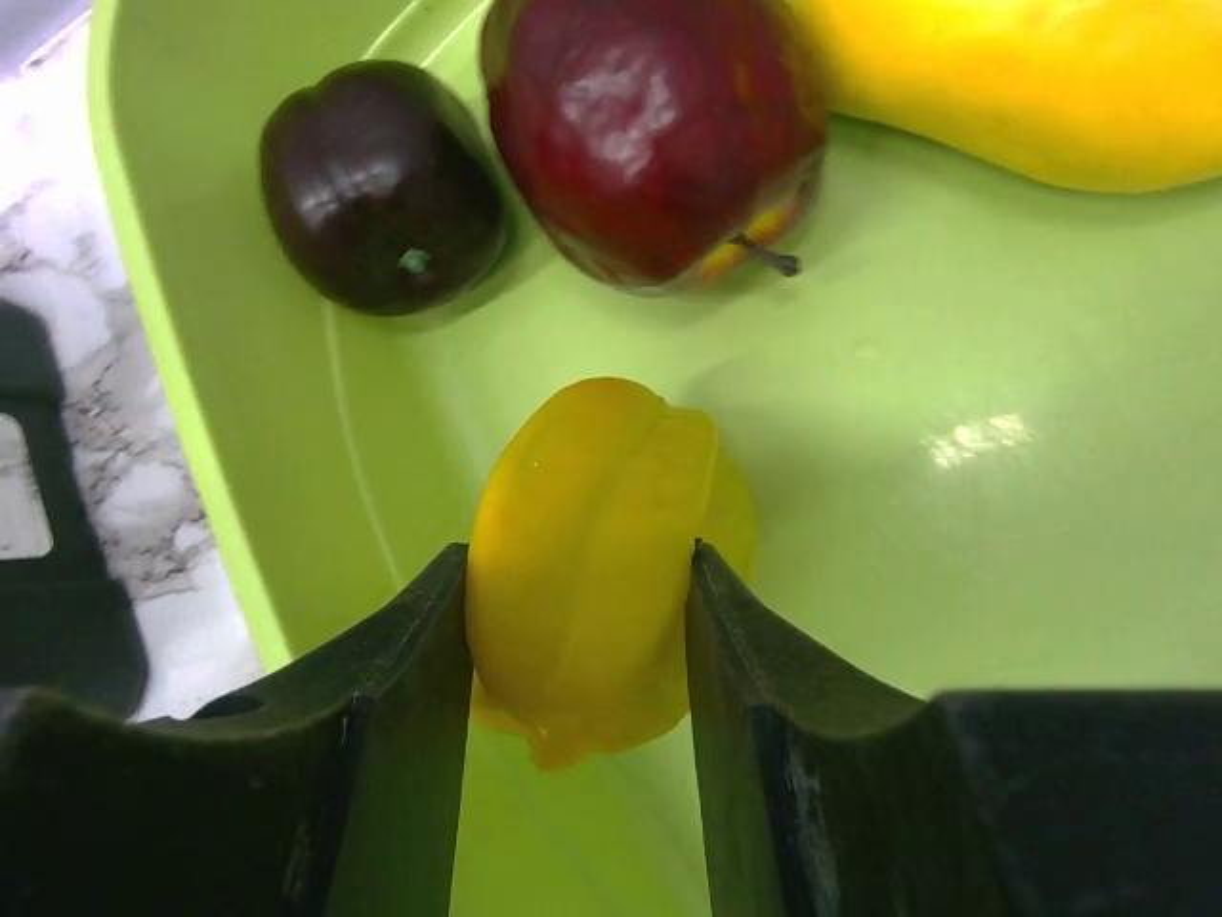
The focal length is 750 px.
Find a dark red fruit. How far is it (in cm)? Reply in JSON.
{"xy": [650, 125], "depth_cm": 14.7}
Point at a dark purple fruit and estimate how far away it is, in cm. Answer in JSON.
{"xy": [384, 188], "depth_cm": 18.3}
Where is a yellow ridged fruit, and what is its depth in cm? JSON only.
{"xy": [594, 518], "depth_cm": 13.3}
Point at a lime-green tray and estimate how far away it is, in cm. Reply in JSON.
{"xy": [917, 575], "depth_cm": 18.9}
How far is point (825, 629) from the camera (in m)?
0.20
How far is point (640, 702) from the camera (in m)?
0.13
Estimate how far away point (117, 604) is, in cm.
27.2
